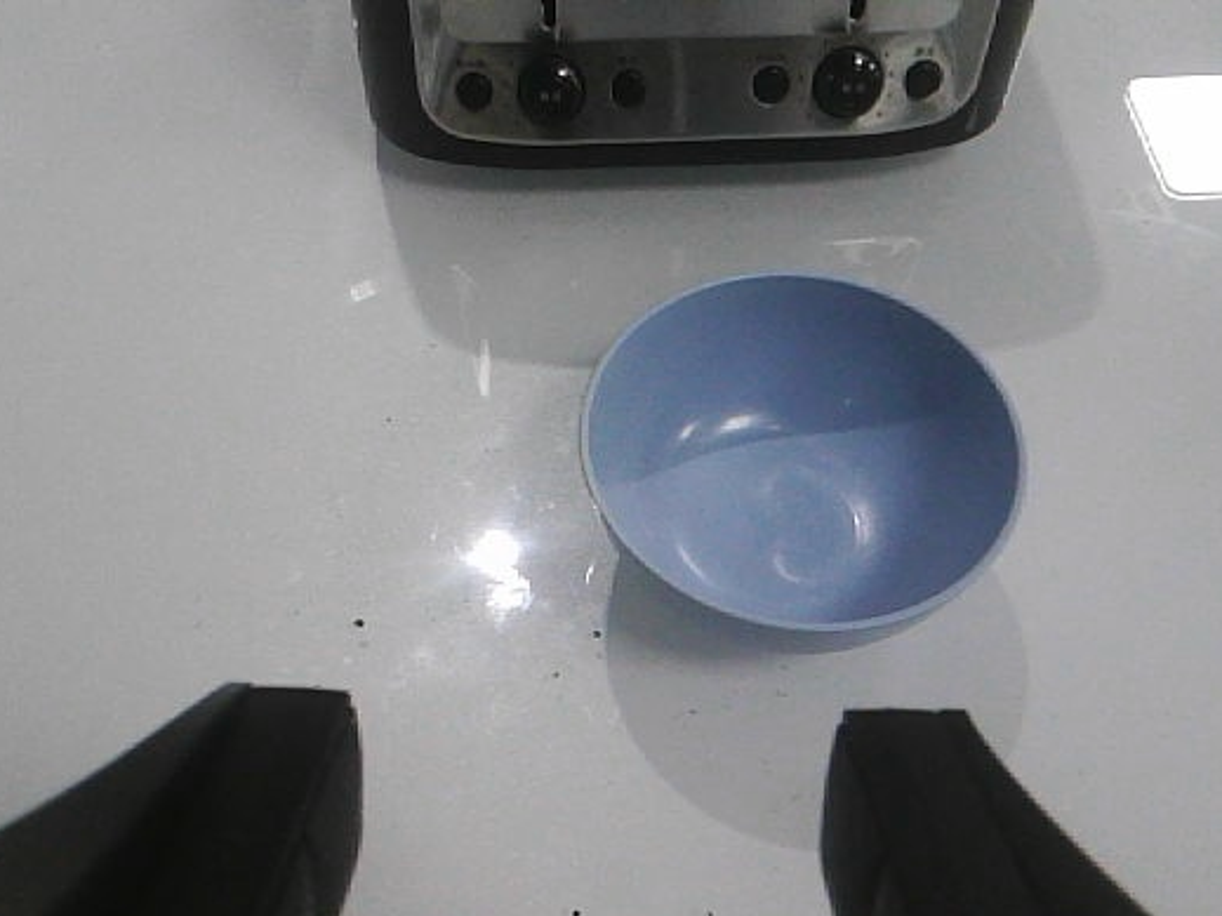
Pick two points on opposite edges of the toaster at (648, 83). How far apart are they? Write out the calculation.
Real size ≈ 25.3 cm
Opposite edges: (366, 83), (1008, 83)
Size in pixels = 1008 - 366 = 642 px
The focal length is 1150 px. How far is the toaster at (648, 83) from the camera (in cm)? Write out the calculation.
Depth = focal length · real size / size in pixels = 1150 · 25.3 / 642 = 45.3 cm
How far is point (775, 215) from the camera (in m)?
0.48
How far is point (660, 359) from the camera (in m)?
0.38
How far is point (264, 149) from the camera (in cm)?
49.9
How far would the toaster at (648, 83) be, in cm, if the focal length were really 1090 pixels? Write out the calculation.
Depth = focal length · real size / size in pixels = 1090 · 25.3 / 642 = 43.0 cm
